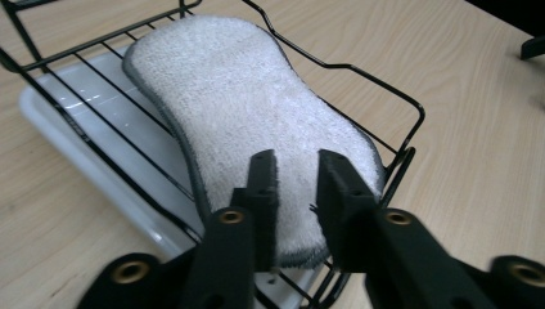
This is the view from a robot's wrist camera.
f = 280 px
Query: The spot at pixel (x=320, y=250) and the white drip tray at (x=71, y=135): which one is nearer to the camera?
(A) the spot at pixel (x=320, y=250)
(B) the white drip tray at (x=71, y=135)
Result: A
Query: how much further back is the spot at pixel (x=494, y=249) compared to the white sponge at (x=257, y=110)
(A) 0.045 meters
(B) 0.089 meters
(C) 0.354 meters
(D) 0.177 meters
Result: A
Query: How far back from the lens is the spot at pixel (x=153, y=66)?
(A) 0.071 meters
(B) 0.155 meters
Result: B
Query: camera distance: the spot at pixel (x=251, y=50) less than the spot at pixel (x=321, y=26)?
(A) No
(B) Yes
Result: B
